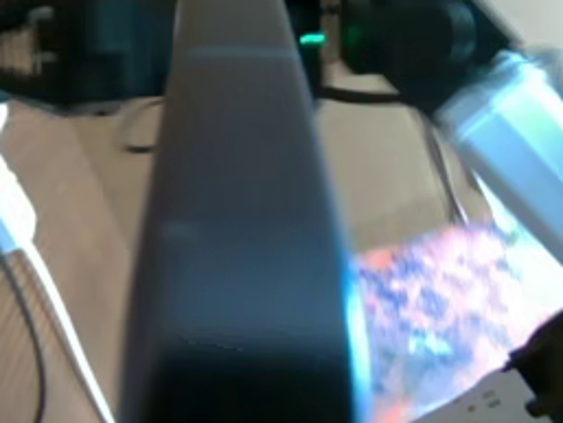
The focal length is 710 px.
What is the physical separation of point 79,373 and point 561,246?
0.45 meters

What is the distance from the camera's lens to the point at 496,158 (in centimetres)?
39.1

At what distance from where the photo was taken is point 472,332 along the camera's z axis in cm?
111.1

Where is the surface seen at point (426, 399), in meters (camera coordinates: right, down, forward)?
(0.215, 0.288, 1.125)

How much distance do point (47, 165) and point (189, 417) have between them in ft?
2.54

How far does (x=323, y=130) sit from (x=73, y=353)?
464 millimetres

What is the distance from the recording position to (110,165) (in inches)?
37.65

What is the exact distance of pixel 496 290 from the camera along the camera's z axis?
1086 mm

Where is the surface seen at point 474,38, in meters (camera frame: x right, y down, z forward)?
(0.092, -0.084, 0.364)

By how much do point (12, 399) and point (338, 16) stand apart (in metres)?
0.37

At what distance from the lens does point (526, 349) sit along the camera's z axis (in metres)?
0.47

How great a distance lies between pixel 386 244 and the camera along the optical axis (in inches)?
40.63

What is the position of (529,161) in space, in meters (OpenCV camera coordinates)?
(0.126, -0.026, 0.392)

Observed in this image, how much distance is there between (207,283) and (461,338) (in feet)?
3.64

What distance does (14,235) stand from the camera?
582 mm

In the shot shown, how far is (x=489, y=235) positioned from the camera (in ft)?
3.41

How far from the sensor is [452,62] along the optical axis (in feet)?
1.19

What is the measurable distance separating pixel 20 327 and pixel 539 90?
0.43m
